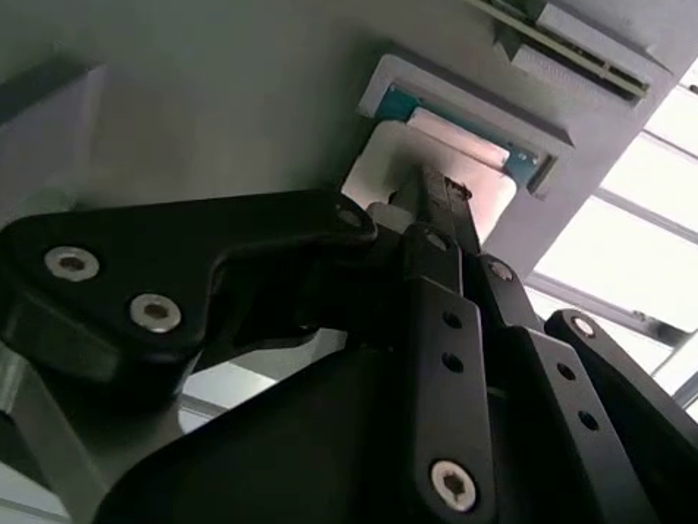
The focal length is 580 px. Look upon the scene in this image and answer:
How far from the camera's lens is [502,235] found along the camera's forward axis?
179mm

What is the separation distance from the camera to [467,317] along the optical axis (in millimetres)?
95

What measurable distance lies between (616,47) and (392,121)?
0.056 m

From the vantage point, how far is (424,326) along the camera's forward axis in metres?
0.087

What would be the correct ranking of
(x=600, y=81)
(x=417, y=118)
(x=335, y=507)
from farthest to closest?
(x=417, y=118)
(x=600, y=81)
(x=335, y=507)

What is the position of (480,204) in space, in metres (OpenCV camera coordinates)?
(0.037, -0.016, 0.159)

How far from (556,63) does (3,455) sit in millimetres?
125

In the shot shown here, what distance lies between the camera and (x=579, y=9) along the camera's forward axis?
14.0cm

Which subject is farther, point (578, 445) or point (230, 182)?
point (230, 182)

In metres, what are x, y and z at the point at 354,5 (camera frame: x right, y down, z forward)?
(0.001, -0.066, 0.147)

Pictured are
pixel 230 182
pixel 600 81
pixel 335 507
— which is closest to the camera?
pixel 335 507

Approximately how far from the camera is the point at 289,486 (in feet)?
0.213

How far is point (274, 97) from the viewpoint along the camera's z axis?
0.163 metres

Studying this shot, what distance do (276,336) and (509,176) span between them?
3.23 inches

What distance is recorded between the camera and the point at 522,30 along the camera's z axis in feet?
0.391

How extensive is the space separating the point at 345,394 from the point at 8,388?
0.043 metres

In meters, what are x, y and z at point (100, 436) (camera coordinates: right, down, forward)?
(-0.028, 0.019, 0.068)

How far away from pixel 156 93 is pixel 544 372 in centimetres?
13.2

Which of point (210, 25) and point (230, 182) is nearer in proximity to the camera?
point (210, 25)

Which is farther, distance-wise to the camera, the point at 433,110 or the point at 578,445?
the point at 433,110

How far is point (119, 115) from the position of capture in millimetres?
172

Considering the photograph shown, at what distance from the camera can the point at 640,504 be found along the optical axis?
0.071m
